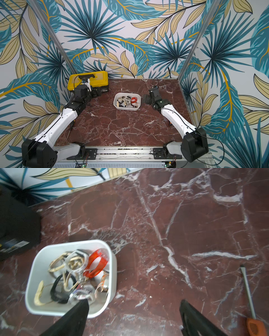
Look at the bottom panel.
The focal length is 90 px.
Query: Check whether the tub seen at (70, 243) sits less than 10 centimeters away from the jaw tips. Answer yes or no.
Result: No.
